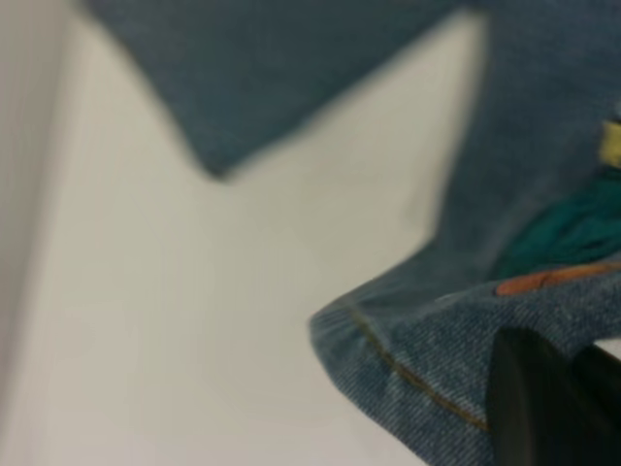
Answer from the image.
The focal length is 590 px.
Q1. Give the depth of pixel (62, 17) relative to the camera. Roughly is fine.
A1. approximately 40 cm

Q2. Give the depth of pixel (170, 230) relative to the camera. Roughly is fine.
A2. approximately 40 cm

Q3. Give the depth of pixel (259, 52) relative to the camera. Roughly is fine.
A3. approximately 34 cm

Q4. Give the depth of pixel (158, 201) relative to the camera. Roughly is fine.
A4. approximately 40 cm

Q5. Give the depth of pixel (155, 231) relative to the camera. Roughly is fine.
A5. approximately 40 cm

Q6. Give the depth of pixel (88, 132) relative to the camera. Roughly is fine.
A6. approximately 41 cm

